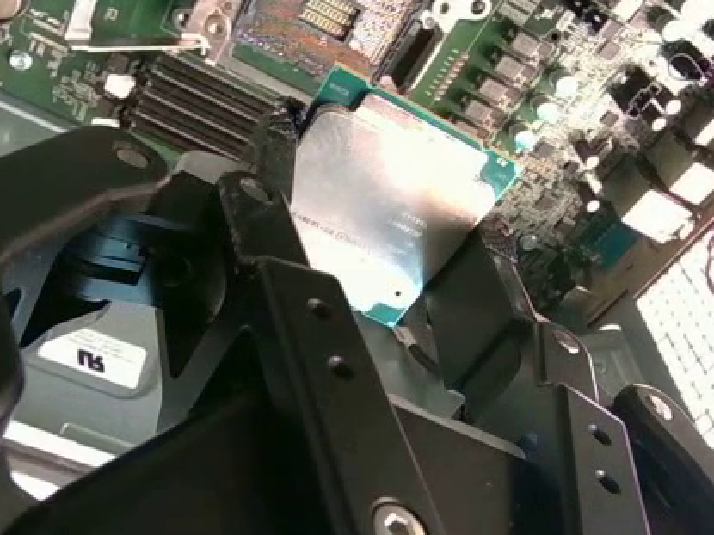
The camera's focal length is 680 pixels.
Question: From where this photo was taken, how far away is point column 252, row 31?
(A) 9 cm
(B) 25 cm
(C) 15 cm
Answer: B

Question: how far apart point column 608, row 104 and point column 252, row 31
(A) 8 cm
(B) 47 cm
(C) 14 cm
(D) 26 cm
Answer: C

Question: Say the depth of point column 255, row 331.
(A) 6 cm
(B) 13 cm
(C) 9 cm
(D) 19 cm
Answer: C

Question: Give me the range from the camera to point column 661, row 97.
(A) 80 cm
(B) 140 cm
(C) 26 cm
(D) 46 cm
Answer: C

